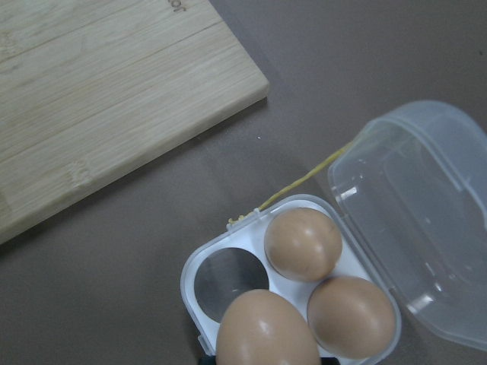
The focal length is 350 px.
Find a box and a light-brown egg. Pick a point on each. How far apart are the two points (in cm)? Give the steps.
Box: at (408, 184), depth ≈ 18.7 cm
Light-brown egg: at (262, 330), depth ≈ 13.7 cm
Offset across the image ≈ 9.8 cm
Depth offset = 18.7 − 13.7 = 5.0 cm
Straight-line distance = √(offset across the image² + depth offset²) = √(9.8² + 5.0²) = 11.0 cm
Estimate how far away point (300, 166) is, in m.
0.26
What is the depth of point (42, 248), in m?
0.23
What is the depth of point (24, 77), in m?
0.24
